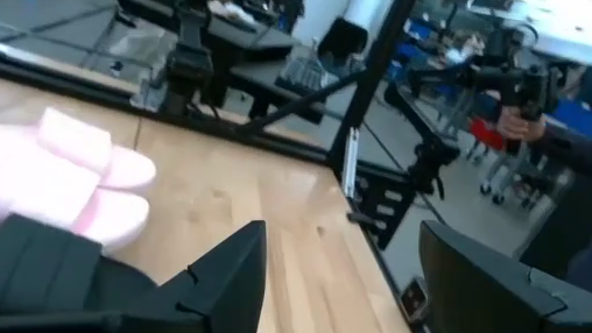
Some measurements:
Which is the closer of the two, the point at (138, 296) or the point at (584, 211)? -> The point at (138, 296).
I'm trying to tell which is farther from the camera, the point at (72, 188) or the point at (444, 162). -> The point at (444, 162).
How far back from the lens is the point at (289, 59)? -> 1305 mm.
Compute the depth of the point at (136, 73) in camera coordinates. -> 857 mm.
